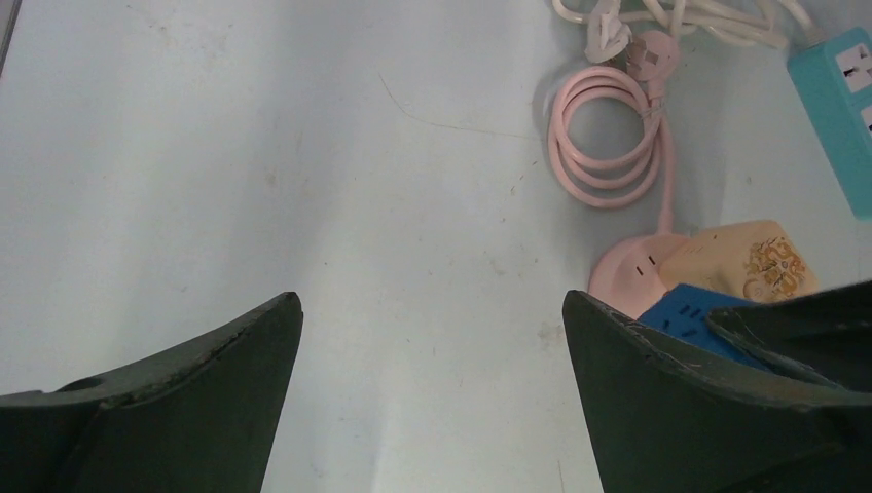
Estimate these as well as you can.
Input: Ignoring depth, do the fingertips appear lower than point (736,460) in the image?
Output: no
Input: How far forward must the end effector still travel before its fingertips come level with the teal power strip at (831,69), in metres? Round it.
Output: 0.26 m
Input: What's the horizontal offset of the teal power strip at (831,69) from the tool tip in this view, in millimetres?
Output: right by 322 mm
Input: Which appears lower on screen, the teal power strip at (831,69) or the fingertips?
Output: the fingertips
